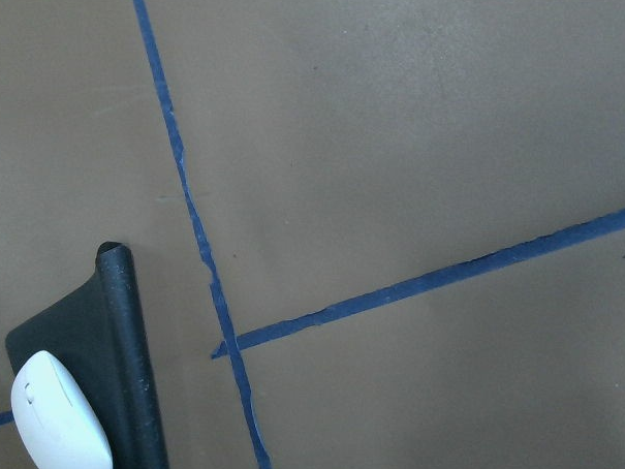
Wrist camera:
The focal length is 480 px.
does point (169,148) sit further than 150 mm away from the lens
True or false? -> true
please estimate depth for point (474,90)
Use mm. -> 285 mm
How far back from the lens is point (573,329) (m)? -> 0.262 m
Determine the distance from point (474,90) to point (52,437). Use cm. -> 37.5 cm
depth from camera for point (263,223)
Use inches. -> 13.0 in
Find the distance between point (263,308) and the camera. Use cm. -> 32.6 cm
